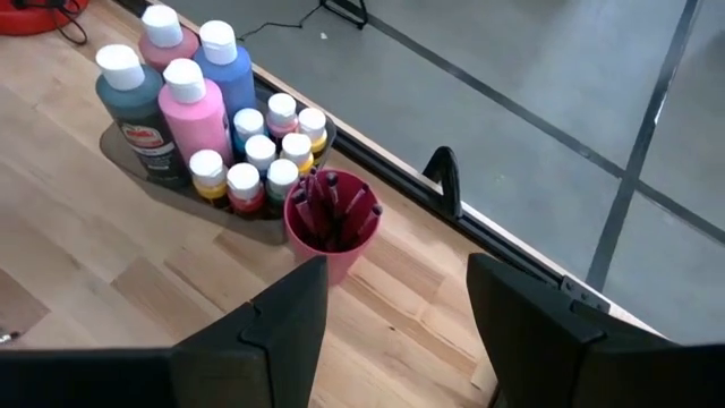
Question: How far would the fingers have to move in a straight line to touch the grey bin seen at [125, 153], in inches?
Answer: 13.6in

